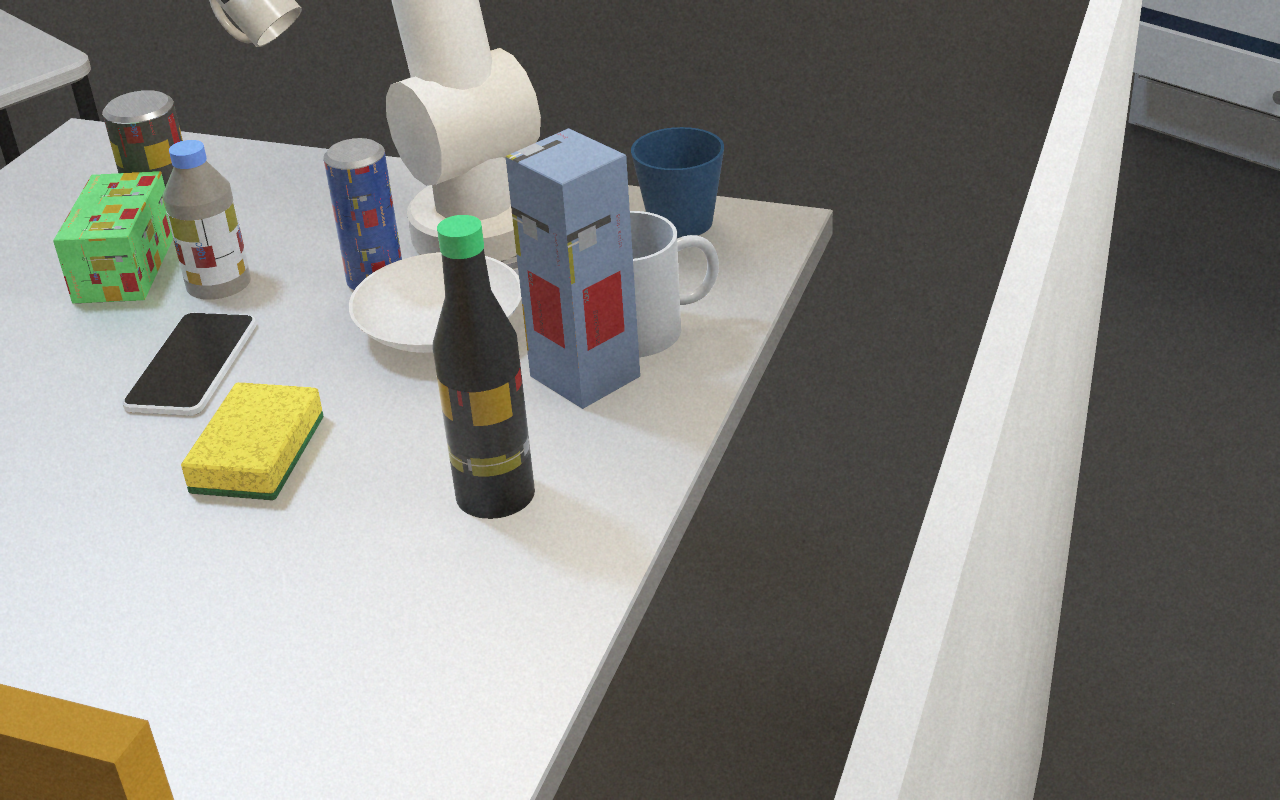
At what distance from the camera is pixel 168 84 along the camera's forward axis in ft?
11.684

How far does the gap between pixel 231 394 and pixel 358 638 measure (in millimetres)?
290

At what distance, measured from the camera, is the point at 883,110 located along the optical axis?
3271mm

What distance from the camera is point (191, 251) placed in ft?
4.748

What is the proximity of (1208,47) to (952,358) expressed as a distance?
72.7 centimetres

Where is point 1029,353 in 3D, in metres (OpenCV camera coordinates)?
(0.188, -0.022, 0.782)

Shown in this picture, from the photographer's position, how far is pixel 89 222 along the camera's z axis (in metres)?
1.466

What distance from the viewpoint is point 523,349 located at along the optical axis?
1382 mm

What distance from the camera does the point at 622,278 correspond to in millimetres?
1274

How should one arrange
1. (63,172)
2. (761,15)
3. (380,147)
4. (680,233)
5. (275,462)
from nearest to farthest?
(275,462)
(380,147)
(680,233)
(63,172)
(761,15)

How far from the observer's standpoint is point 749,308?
1.415 meters

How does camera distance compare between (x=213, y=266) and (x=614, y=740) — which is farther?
(x=614, y=740)

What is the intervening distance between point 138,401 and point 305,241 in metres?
0.282

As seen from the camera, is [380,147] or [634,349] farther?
[380,147]

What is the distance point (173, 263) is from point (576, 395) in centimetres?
46.9

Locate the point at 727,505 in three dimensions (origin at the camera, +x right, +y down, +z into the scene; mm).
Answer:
(123, 149, 2286)

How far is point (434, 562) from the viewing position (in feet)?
3.820

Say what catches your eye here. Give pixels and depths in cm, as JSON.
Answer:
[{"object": "box", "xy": [575, 265], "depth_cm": 123.2}]
